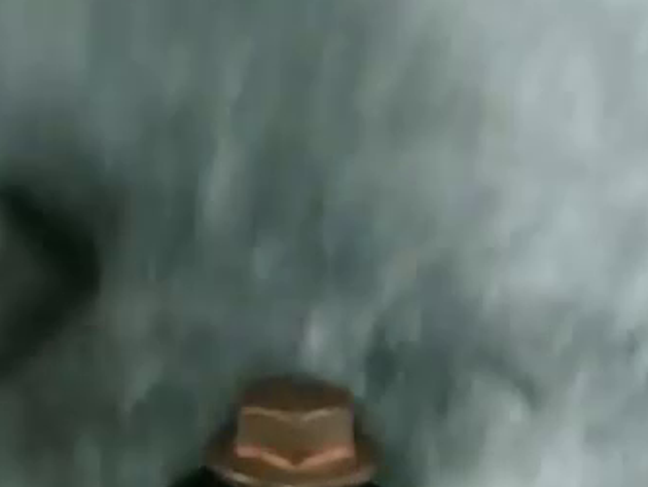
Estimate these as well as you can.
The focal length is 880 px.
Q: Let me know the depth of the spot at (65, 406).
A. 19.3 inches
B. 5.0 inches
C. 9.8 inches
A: B
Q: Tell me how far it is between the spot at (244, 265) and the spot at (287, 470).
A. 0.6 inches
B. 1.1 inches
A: B
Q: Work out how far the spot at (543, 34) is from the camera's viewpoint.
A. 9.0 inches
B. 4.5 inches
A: B
